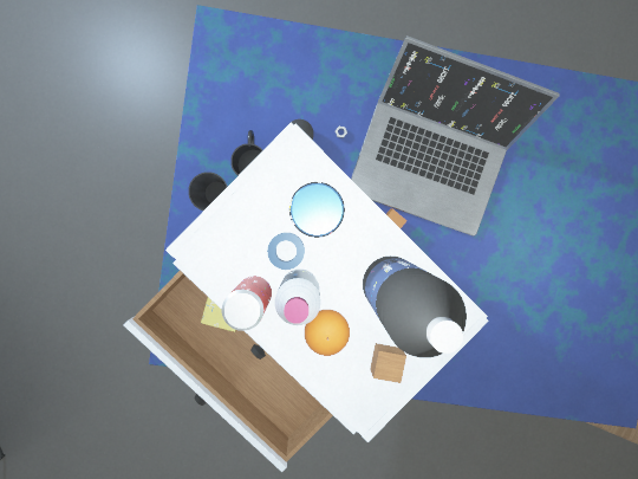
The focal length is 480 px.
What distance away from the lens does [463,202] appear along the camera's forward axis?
1.186m

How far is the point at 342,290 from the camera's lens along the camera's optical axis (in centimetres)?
74.0

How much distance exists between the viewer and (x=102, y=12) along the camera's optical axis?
188.3 centimetres

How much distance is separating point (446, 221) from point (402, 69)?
384 millimetres

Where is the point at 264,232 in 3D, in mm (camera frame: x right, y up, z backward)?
(-84, 11, -733)

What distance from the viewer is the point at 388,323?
0.505m

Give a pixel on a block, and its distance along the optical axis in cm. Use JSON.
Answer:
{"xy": [388, 363], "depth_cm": 70.5}

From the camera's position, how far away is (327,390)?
2.459 ft

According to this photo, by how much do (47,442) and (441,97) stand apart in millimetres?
2013

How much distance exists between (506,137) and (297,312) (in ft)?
2.675

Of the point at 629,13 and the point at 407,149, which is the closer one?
the point at 407,149

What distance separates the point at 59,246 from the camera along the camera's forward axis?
1.937 meters

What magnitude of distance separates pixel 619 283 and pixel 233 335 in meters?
0.988

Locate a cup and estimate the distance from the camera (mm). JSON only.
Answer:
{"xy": [206, 189], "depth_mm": 1183}

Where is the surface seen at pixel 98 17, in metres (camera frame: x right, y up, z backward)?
(-0.856, 0.864, -1.884)

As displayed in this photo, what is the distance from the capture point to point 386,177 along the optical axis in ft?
3.869

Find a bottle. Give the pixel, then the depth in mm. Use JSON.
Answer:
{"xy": [298, 297], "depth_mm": 579}

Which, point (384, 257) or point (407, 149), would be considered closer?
point (384, 257)

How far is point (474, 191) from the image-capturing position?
1183 millimetres
